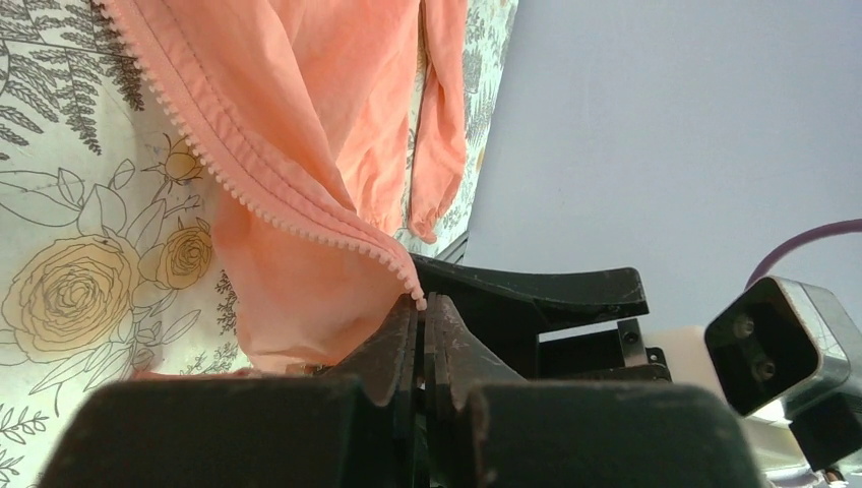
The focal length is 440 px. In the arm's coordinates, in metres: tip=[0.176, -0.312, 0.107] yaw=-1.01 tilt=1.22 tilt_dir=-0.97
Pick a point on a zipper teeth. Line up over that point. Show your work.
Zipper teeth: at (351, 244)
Going straight down, the gripper lands at: (262, 253)
Gap right in the image ≈ -0.004 m
Gap up in the image ≈ 0.026 m
Image right, in the arm's axes = (cos(yaw), sin(yaw)) = (cos(-1.01), sin(-1.01)) = (0.532, -0.847)
Image up, in the arm's axes = (-sin(yaw), cos(yaw)) = (0.847, 0.532)
Move = gap right * image right + gap up * image up = -0.004 * (0.532, -0.847) + 0.026 * (0.847, 0.532) = (0.020, 0.017) m
Goal = tip + move = (0.176, -0.312) + (0.020, 0.017) = (0.196, -0.295) m
Length of the move = sqrt(0.020^2 + 0.017^2) = 0.026 m
Lined up before moving (within 0.02 m)? 0.026 >= 0.02, so no
